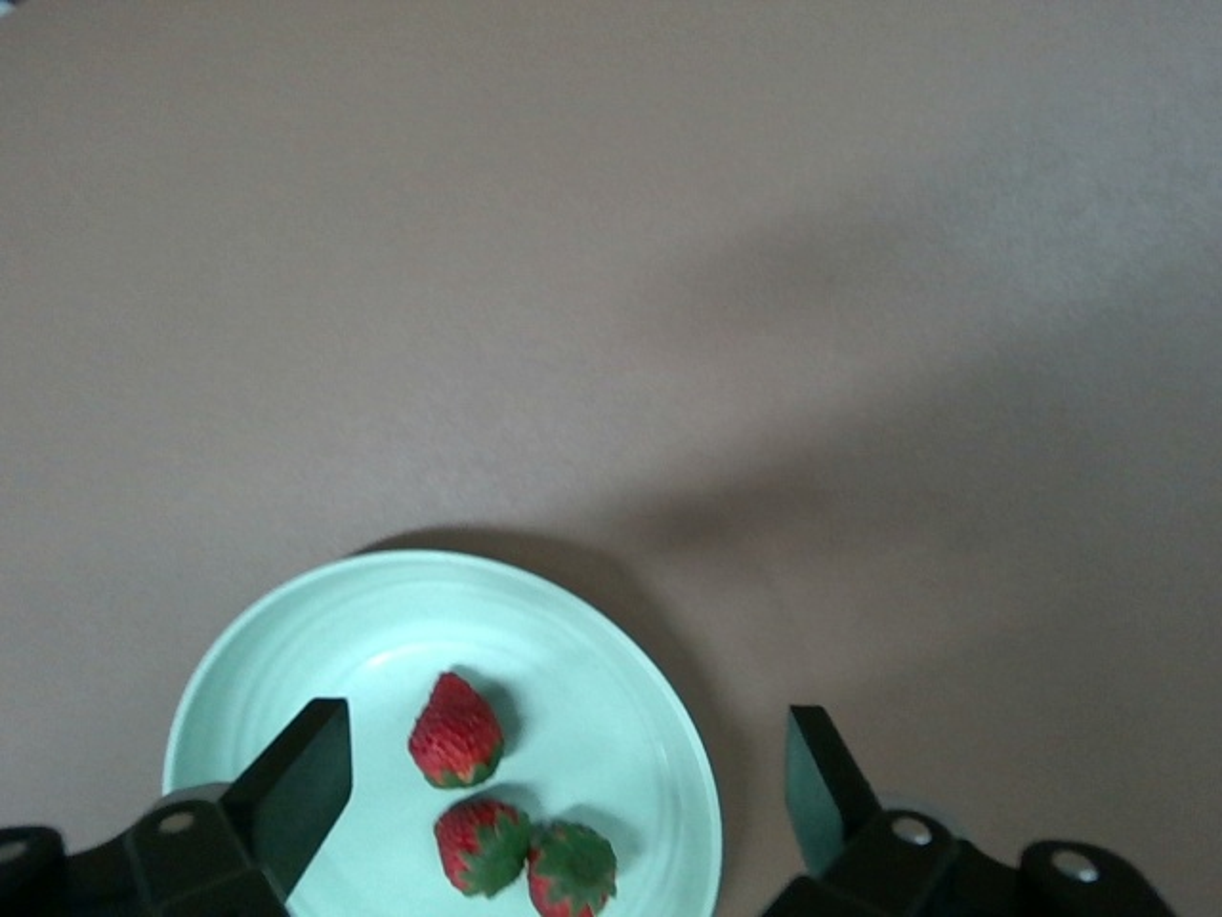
is the strawberry at [455, 744] narrow enough for a gripper opening of 6 cm? Return a boolean.
=> True
Hey, how would you shift the mint-green plate at [604, 753] so it ends up where the strawberry at [455, 744] is? Use the camera's left/right, up/down and forward/back. Report lengths in centimetres.
=> 4.9 cm left / 1.0 cm up / 1.9 cm back
